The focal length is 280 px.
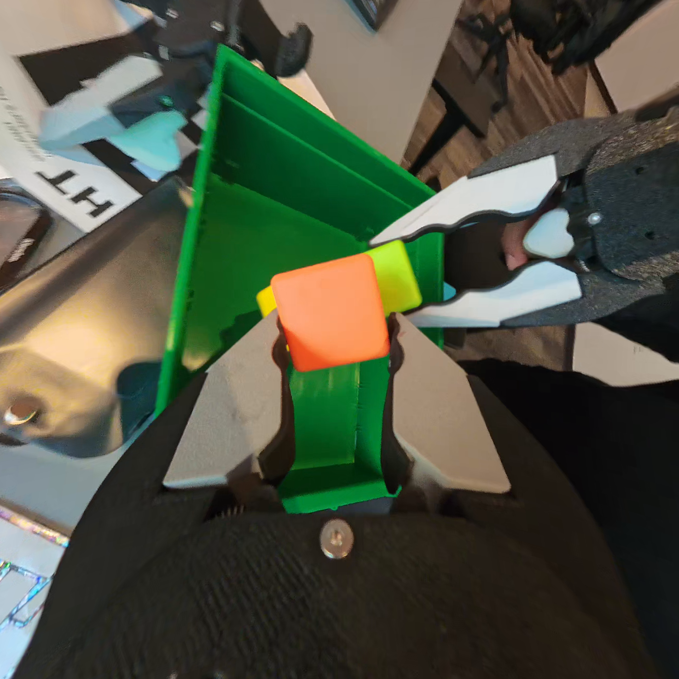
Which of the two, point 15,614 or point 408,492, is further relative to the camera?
point 15,614

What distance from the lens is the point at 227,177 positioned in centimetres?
25.6

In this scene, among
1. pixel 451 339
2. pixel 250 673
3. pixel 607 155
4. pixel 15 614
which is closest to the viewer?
pixel 250 673

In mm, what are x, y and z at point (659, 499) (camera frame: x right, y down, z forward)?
(212, 106, 189)

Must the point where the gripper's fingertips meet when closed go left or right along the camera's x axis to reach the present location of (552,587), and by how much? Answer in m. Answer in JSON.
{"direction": "right", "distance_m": 0.035}

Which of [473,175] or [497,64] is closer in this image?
[473,175]

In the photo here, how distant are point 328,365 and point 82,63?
29.8 centimetres

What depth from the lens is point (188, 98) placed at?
7.23 inches

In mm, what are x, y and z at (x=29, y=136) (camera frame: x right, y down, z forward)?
(-207, -136, 190)

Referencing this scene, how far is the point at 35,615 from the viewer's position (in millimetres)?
227

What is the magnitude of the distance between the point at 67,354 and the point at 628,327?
47.1 centimetres

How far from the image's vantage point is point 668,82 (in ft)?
10.756

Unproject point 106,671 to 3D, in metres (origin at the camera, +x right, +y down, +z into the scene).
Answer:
(-0.030, 0.043, 0.037)

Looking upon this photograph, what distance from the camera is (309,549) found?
0.049 meters

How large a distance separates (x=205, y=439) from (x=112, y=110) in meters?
0.227

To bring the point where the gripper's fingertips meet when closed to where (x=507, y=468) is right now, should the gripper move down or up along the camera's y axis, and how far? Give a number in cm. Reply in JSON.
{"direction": "down", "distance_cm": 4.4}

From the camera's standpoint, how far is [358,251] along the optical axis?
1.137 ft

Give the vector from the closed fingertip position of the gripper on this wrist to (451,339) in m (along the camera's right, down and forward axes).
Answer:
(0.204, 0.015, 0.368)

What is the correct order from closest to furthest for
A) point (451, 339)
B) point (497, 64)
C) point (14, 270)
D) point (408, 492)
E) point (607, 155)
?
point (408, 492)
point (607, 155)
point (14, 270)
point (451, 339)
point (497, 64)

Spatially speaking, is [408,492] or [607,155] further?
[607,155]

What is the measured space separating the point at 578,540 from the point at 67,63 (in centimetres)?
36.4

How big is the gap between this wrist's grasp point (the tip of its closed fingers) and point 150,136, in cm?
19.7

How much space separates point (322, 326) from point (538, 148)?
146 mm

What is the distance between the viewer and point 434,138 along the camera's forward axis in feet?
2.407

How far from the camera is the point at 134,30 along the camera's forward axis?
0.245 m

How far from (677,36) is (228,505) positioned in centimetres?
577.5

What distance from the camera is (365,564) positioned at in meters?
0.047
